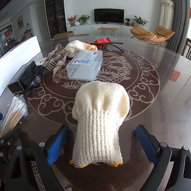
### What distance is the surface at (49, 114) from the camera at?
0.135 m

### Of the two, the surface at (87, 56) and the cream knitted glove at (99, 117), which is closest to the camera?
the cream knitted glove at (99, 117)

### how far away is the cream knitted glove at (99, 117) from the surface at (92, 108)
0.011 m

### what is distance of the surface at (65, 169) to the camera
0.080 m

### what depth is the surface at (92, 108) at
0.086 m

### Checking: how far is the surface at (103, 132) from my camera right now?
0.072 m

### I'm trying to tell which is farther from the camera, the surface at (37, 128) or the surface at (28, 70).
the surface at (28, 70)

